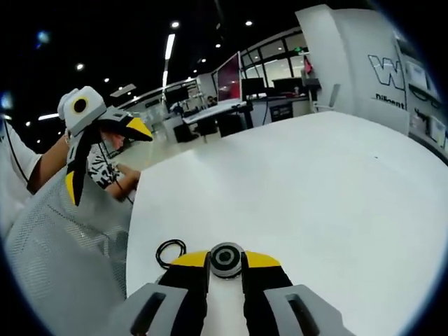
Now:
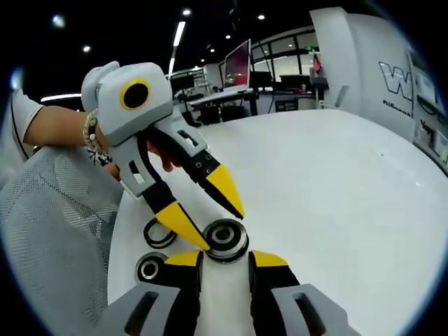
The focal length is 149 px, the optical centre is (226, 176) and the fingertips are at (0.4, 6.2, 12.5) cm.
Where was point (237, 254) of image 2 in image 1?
[237, 272]
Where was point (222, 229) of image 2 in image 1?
[224, 252]
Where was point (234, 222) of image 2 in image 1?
[233, 246]
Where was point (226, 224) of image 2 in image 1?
[227, 247]
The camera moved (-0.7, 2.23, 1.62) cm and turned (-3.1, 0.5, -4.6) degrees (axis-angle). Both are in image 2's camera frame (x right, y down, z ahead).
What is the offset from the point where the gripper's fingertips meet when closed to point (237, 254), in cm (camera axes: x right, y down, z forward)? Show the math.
Same point in image 1: (237, 272)
Lens distortion: too large to triangulate
Estimated depth ~ 11.6 cm
Right of the camera ~ 1.0 cm
Down from the camera ~ 6.8 cm
Offset = (right, down, depth) - fingertips = (1.0, 6.8, 11.6) - (0.4, 6.2, 12.5) = (0.6, 0.6, -0.9) cm
If I closed now, would that point be between the fingertips? yes
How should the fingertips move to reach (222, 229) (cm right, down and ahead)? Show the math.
Same point in image 1: (224, 252)
Lens distortion: too large to triangulate
Estimated depth ~ 13.1 cm
Right of the camera ~ -0.4 cm
Down from the camera ~ 4.9 cm
Offset = (right, down, depth) - fingertips = (-0.4, 4.9, 13.1) - (0.4, 6.2, 12.5) = (-0.8, -1.3, 0.6) cm
If I closed now, would that point be between the fingertips? maybe
